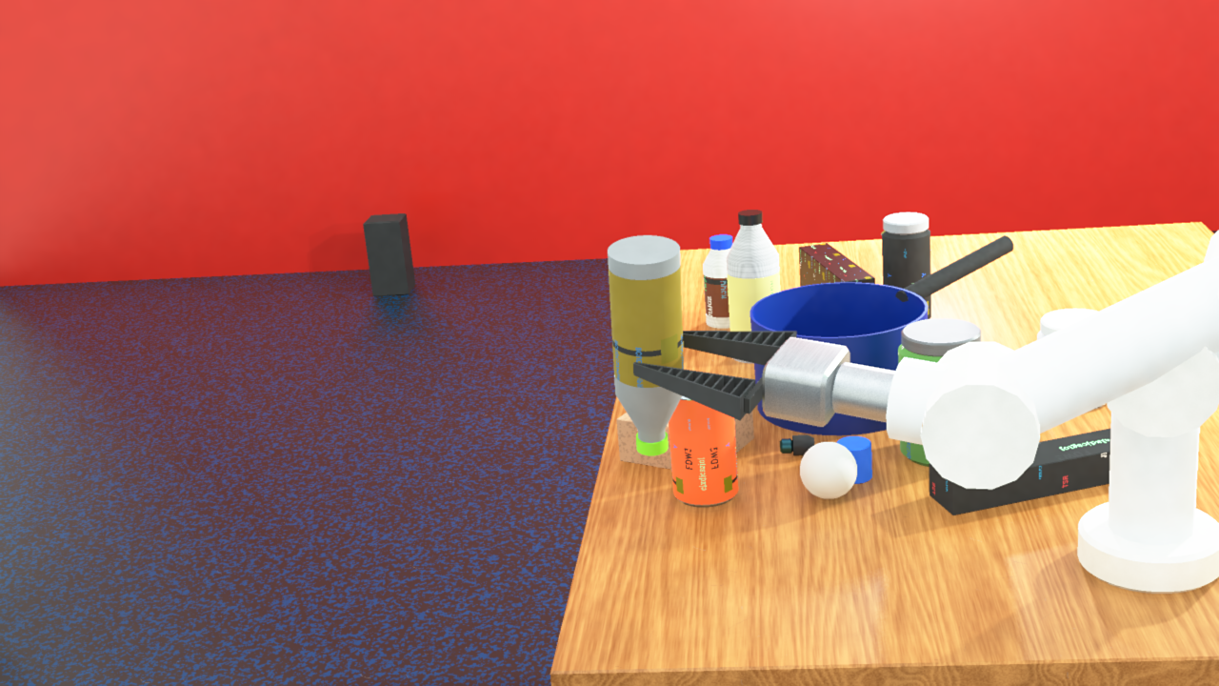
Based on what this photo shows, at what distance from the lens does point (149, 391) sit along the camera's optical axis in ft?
12.48

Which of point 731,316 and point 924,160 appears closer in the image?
point 731,316

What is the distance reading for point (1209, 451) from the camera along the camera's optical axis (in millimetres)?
1522

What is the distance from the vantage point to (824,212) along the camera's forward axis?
449.1 centimetres

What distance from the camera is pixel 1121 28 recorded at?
420.9cm

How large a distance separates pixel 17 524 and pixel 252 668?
0.91 meters

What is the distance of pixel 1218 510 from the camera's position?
4.588 feet

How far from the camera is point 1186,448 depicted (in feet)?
4.09

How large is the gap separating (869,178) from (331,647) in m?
2.51

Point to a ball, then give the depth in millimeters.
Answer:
(829, 470), 1458 millimeters

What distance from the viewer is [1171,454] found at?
124.4 centimetres

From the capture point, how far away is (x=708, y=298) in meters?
2.01

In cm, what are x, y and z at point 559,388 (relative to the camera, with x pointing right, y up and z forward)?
(-12.0, -10.9, 357.9)

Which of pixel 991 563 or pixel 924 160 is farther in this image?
pixel 924 160

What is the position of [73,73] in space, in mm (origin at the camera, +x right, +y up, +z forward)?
(-1666, 837, 4629)

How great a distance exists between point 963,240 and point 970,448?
1173 mm

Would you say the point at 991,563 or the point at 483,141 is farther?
the point at 483,141

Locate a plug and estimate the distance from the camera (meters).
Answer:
(796, 444), 1.584 meters

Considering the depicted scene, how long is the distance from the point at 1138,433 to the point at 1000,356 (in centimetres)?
13.5
